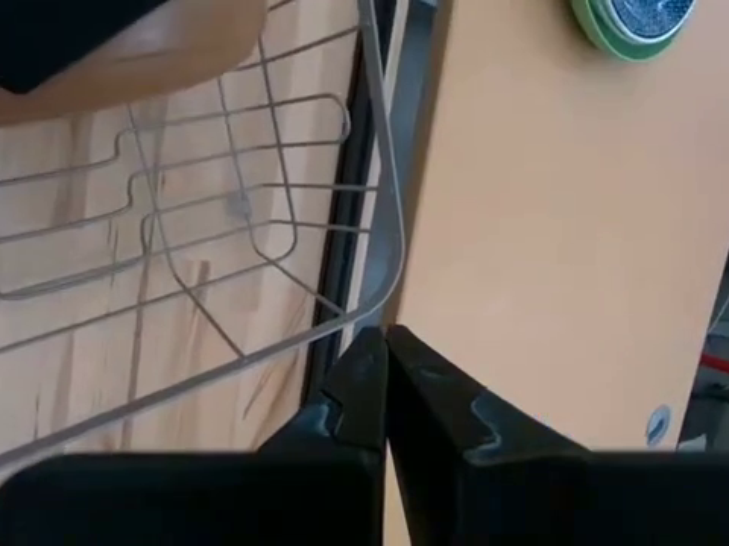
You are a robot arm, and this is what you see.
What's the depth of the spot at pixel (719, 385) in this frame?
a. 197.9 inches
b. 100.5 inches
b
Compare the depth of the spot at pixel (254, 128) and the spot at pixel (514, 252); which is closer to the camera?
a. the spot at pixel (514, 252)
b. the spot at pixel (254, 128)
b
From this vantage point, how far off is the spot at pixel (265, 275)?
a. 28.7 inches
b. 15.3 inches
b
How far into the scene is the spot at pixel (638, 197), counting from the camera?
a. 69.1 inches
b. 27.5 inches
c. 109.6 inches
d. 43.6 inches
b
